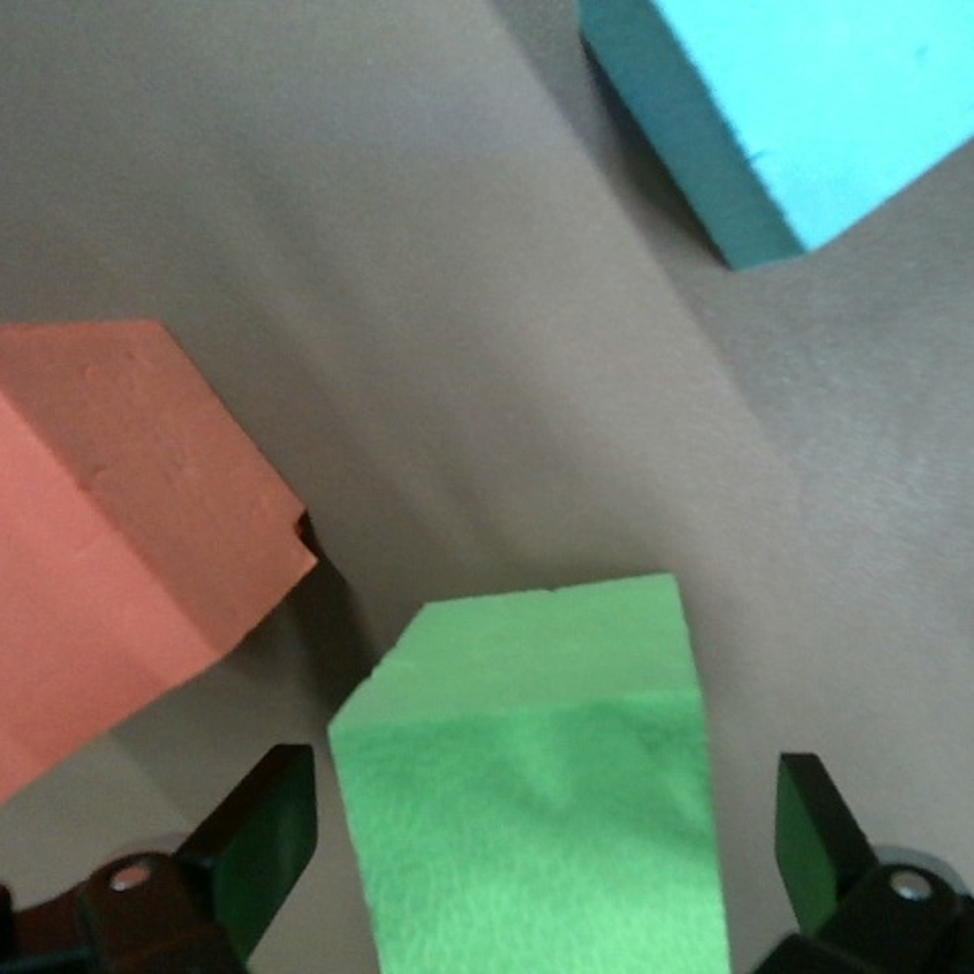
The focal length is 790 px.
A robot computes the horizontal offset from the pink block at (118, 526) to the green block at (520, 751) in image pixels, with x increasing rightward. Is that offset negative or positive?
Positive
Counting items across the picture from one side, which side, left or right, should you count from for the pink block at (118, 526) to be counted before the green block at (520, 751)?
Left
